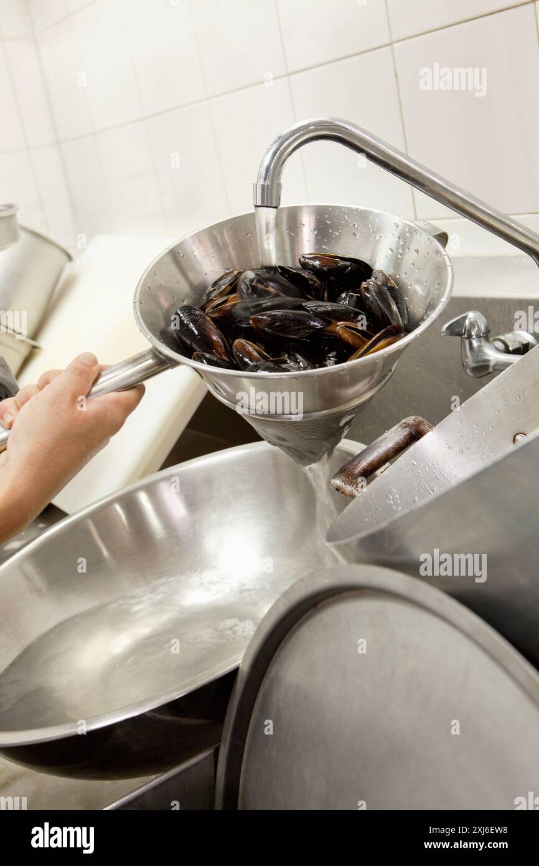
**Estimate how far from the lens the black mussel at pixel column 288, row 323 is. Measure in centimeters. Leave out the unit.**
83.8

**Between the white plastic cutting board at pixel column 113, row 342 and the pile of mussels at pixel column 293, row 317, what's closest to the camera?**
pile of mussels

